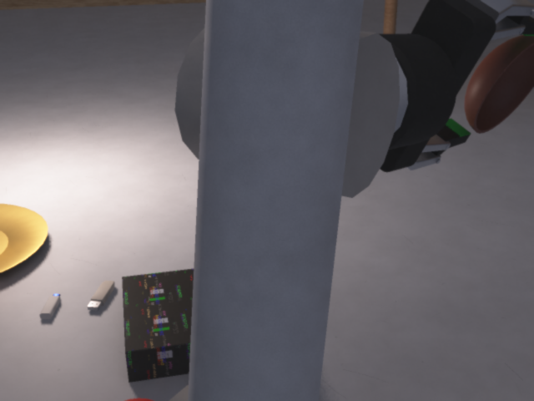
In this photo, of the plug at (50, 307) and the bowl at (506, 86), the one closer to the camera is the bowl.
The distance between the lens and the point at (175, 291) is 0.70 meters.
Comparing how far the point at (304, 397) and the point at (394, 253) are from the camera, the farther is the point at (394, 253).
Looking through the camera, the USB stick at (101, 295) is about 0.74 meters away.
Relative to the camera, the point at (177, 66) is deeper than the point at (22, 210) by 0.85 meters.
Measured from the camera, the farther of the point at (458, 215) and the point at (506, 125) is the point at (506, 125).
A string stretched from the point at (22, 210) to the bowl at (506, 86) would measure 0.66 meters.
